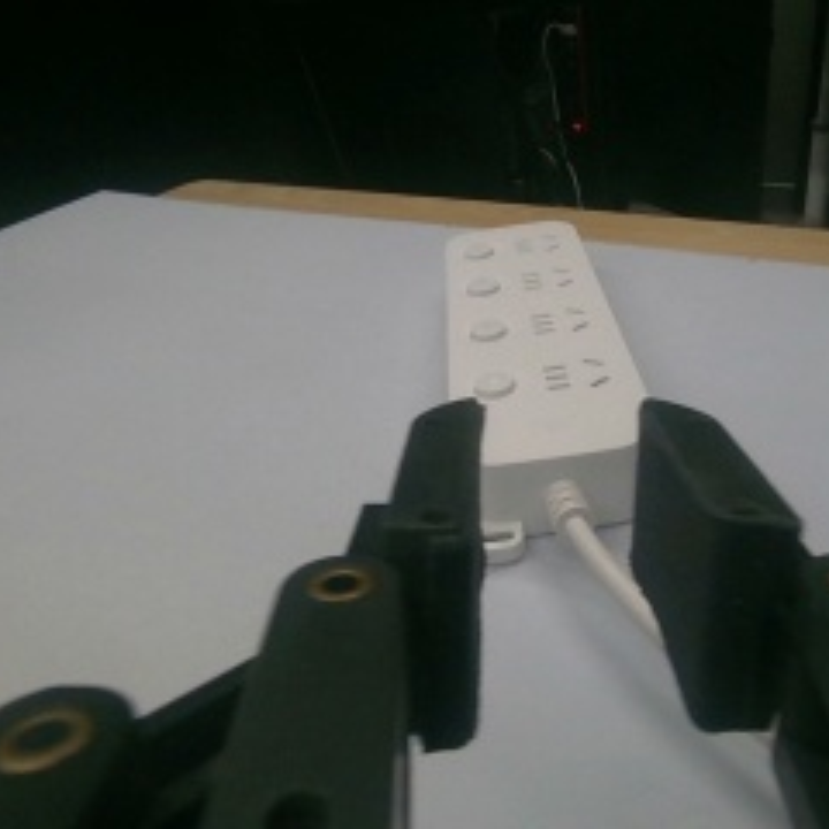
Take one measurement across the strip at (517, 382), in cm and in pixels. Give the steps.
Real size ≈ 6.7 cm
Endpoints: (449, 395), (632, 361)
Size in pixels = √((632 - 449)² + (395 - 361)²) = 186 px
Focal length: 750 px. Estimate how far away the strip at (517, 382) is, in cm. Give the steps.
Depth = focal length × real size / size in pixels = 750 × 6.7 / 186 = 27.0 cm
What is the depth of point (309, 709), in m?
0.05
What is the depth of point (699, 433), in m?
0.10
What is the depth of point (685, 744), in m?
0.18
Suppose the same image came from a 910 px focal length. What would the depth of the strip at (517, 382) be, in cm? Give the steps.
Depth = focal length × real size / size in pixels = 910 × 6.7 / 186 = 32.8 cm
